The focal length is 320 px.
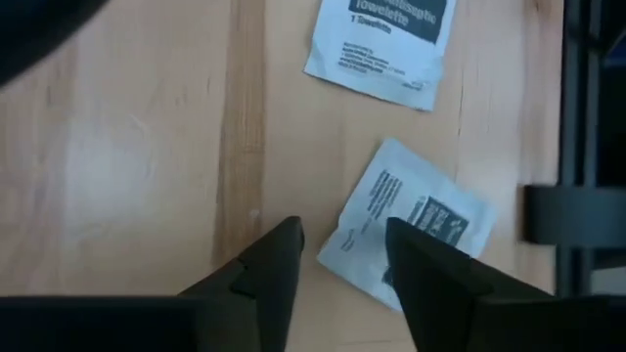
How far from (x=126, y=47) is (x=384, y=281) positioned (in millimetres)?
112

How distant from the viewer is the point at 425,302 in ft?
0.251

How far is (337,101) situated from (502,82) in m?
0.063

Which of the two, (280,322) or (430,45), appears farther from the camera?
(430,45)

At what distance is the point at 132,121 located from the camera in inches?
3.67

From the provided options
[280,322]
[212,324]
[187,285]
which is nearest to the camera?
[212,324]

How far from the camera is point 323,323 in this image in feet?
0.364

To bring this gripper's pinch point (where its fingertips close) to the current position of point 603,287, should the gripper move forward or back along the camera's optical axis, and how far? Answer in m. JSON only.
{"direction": "forward", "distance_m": 0.022}

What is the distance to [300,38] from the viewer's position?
100mm

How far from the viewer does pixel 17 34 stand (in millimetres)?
86

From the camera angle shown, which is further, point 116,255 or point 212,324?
point 116,255

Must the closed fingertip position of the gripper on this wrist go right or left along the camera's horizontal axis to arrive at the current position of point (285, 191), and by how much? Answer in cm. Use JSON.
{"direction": "left", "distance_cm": 2.0}

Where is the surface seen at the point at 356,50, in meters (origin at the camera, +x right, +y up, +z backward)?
(0.014, 0.042, -0.104)

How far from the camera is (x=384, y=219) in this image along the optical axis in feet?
0.364

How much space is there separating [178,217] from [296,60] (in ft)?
0.203

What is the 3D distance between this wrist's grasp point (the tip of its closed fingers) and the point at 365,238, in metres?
0.007

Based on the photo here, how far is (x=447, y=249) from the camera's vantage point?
0.079m

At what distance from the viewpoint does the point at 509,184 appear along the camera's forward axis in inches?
4.73

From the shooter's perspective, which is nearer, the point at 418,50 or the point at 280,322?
the point at 280,322

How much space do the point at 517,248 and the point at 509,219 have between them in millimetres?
13

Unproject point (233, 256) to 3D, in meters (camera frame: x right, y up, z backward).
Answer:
(-0.026, -0.025, -0.102)

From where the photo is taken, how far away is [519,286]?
2.42 inches

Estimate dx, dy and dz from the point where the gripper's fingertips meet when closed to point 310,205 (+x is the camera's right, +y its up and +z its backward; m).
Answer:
(-0.012, 0.010, 0.003)

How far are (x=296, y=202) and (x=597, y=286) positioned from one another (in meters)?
0.131

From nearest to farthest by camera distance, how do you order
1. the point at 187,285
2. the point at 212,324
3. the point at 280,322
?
the point at 212,324 < the point at 280,322 < the point at 187,285

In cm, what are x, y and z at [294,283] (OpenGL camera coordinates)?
(-0.6, -3.1, -9.6)

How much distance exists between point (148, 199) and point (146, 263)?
0.065 feet
